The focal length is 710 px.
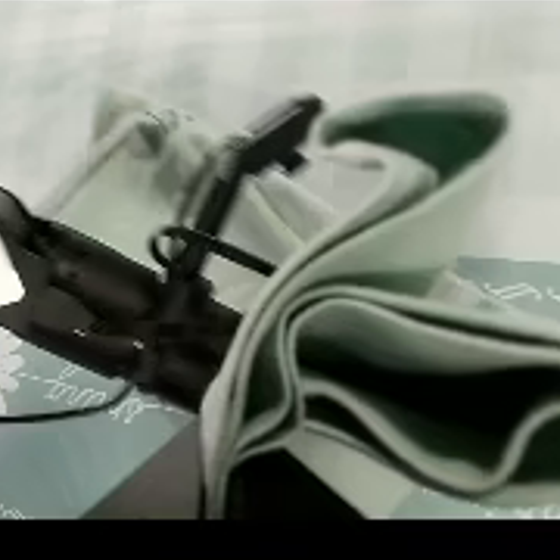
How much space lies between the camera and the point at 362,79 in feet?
1.662

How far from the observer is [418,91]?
488 mm

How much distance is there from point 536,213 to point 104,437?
0.347m

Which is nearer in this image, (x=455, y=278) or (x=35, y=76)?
(x=455, y=278)

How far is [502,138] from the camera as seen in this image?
0.460m

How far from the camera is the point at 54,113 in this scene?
632 mm

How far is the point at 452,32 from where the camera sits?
485 millimetres

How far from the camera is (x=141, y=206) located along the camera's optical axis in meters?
0.543

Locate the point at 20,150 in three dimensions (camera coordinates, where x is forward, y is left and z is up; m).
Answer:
(0.645, 0.240, 0.120)

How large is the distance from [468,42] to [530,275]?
0.160 meters

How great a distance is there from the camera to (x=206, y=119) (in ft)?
1.834

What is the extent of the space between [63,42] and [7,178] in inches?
5.32

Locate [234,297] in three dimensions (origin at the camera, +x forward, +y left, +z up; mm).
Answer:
(504, 32, -12)

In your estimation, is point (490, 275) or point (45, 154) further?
point (45, 154)

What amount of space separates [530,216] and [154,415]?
0.960 ft

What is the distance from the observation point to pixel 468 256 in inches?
17.89

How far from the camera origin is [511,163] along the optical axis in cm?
45.5

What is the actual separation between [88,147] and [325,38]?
0.221m

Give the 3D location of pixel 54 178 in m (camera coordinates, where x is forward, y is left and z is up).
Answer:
(0.619, 0.200, 0.090)

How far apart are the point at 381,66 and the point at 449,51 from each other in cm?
4.5
